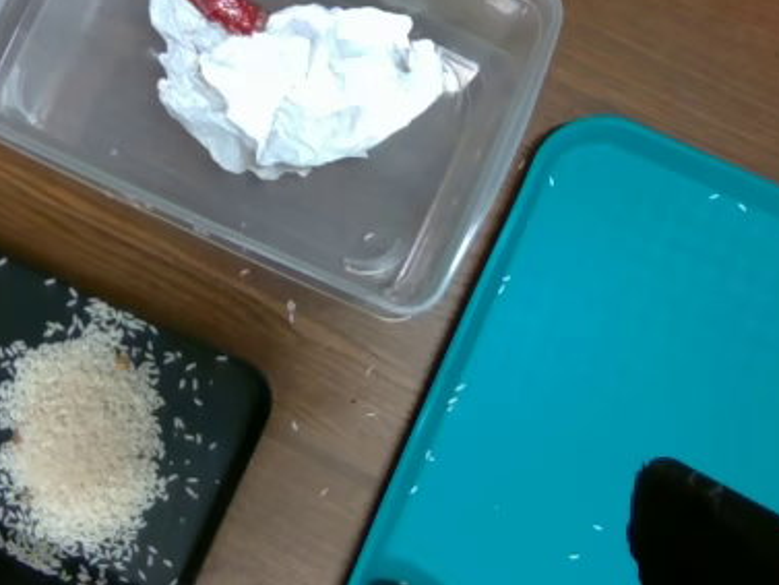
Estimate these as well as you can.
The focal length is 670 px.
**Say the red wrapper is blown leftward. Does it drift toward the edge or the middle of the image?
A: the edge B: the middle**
A

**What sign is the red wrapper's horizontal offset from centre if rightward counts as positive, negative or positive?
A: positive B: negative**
B

